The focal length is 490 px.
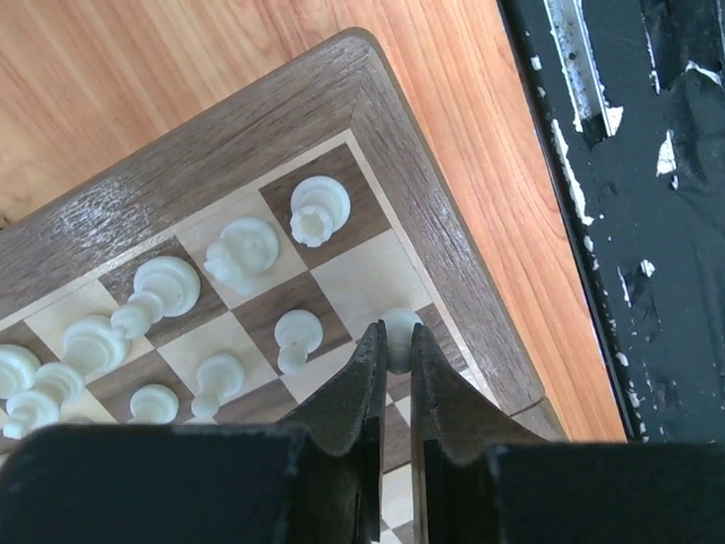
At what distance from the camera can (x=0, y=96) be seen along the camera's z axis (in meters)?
0.169

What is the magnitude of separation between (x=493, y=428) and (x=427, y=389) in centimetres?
2.1

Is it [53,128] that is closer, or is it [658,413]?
[53,128]

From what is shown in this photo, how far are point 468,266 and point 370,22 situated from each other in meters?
0.085

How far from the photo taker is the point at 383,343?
125mm

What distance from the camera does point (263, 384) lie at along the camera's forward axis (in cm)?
17.9

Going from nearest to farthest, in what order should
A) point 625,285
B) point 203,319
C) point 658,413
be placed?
1. point 203,319
2. point 625,285
3. point 658,413

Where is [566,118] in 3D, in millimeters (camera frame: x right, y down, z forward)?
(73, -55, 168)

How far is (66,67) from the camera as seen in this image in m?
0.166

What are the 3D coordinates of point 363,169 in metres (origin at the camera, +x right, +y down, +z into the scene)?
(0.001, -0.031, 0.151)

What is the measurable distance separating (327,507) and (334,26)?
0.153 metres

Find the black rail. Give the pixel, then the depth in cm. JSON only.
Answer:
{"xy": [687, 227], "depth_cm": 18.1}

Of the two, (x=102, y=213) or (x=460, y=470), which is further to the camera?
(x=102, y=213)

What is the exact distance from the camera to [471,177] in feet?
0.577

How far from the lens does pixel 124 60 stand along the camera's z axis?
16.4 centimetres

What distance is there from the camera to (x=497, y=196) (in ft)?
0.585

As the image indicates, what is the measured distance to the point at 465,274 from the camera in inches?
6.39

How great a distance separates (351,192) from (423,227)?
0.025 metres
